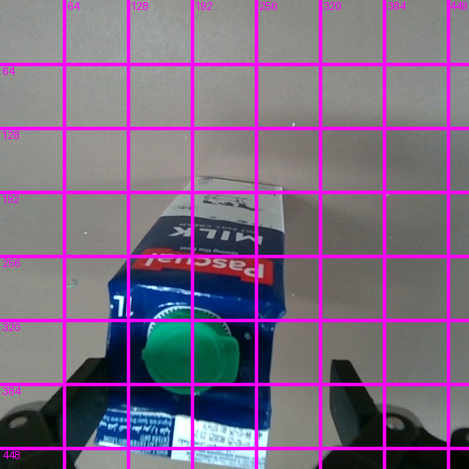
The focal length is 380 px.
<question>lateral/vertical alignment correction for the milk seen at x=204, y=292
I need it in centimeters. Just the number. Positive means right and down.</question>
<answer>-0.4, -4.3</answer>
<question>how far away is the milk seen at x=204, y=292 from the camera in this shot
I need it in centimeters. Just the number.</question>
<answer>14.4</answer>
